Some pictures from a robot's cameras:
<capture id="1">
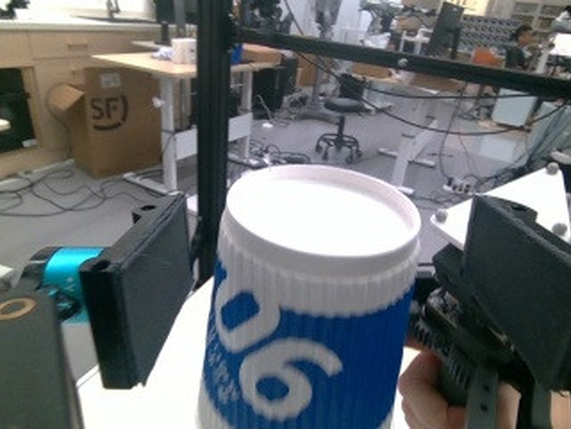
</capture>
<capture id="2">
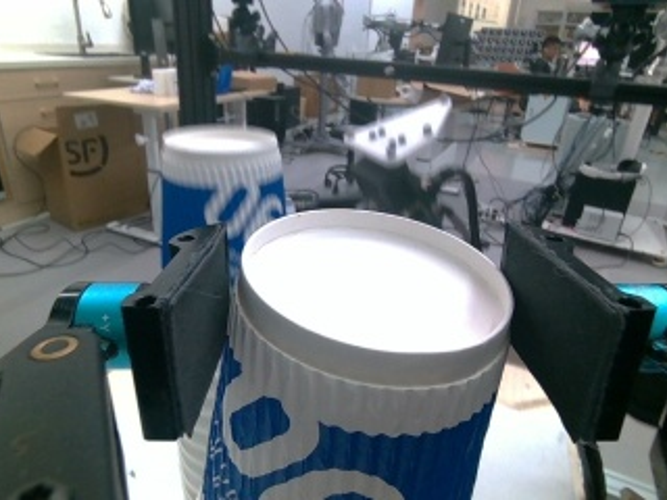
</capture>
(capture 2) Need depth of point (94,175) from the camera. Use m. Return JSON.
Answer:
{"answer_m": 2.4}
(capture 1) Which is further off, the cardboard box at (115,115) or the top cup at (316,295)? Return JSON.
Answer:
{"answer": "cardboard box"}
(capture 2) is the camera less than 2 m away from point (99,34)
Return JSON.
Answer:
{"answer": false}
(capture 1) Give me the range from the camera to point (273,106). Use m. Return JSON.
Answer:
{"answer_m": 4.2}
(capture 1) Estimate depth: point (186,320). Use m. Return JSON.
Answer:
{"answer_m": 0.6}
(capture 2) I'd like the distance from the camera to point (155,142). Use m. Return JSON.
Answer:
{"answer_m": 2.1}
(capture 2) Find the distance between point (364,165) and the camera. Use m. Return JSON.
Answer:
{"answer_m": 0.3}
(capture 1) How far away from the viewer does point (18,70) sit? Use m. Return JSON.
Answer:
{"answer_m": 2.2}
